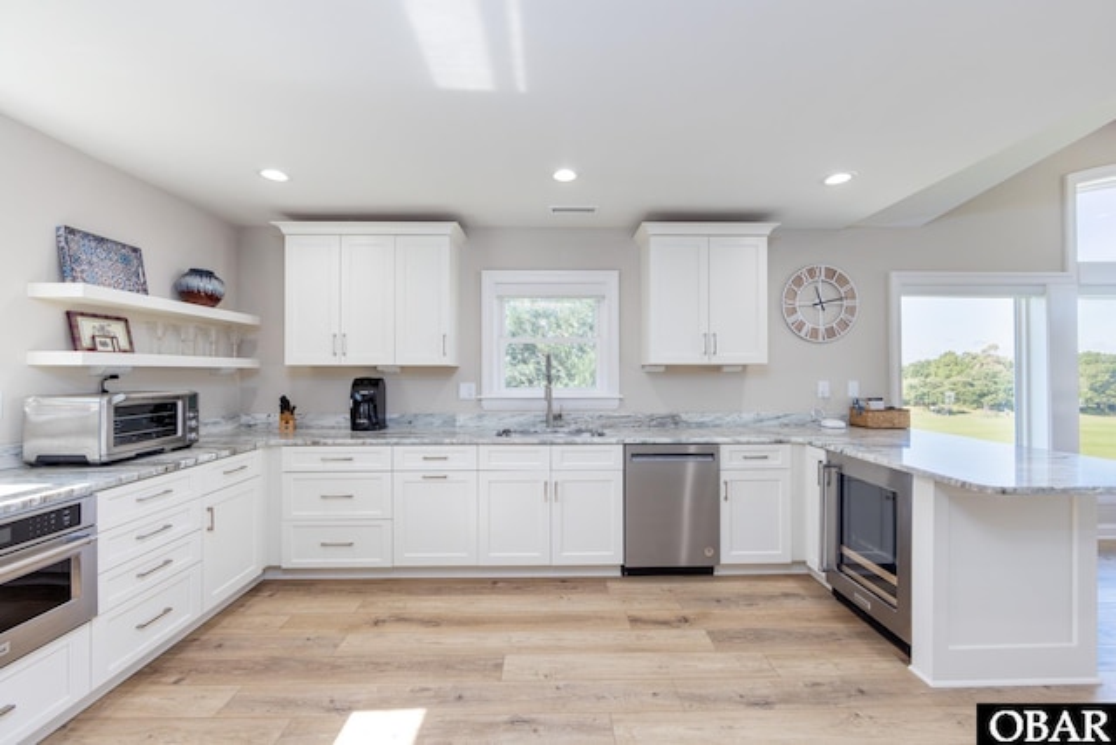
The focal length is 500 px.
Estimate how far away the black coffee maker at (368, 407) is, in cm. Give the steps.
Edges: (368, 376), (368, 431)
True size: about 36.1 cm
Apparent size = 431 - 376 = 55 px
Depth = focal length * true size / apparent size = 500 * 36.1 / 55 = 328.2 cm
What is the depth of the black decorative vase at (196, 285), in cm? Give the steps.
Edges: (173, 287), (225, 287)
True size: about 30.7 cm
Apparent size = 225 - 173 = 52 px
Depth = focal length * true size / apparent size = 500 * 30.7 / 52 = 295.2 cm
